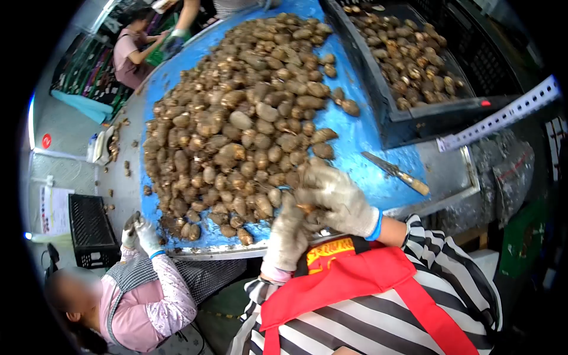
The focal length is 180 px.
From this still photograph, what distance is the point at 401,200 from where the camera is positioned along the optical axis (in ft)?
1.342

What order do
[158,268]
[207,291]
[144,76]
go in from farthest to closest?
[144,76]
[207,291]
[158,268]

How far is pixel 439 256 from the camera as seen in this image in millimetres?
219

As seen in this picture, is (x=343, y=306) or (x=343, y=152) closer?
(x=343, y=306)

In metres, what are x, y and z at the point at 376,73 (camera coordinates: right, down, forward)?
(0.126, -0.167, 0.229)

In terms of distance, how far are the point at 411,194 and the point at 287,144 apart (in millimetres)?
342

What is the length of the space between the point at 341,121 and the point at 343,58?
22.6 cm

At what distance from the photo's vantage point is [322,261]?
321 millimetres

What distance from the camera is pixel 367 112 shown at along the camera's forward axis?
44.2 cm

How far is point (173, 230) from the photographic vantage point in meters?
0.580

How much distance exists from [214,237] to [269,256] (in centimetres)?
29.4

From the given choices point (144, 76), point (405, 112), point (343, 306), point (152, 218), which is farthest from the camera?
point (144, 76)

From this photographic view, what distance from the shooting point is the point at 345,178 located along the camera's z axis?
319 mm

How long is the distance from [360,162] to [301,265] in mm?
288

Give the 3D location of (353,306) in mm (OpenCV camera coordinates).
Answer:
(73, 162, 181)

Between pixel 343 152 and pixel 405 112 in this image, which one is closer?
pixel 405 112

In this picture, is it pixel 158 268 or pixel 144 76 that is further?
pixel 144 76

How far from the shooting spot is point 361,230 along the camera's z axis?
29.2 cm

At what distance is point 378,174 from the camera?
0.427 metres

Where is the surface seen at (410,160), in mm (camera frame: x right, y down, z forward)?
(301, -51, 408)

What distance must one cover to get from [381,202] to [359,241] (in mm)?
148

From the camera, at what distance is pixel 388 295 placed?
0.168 metres

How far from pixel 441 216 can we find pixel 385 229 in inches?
38.38
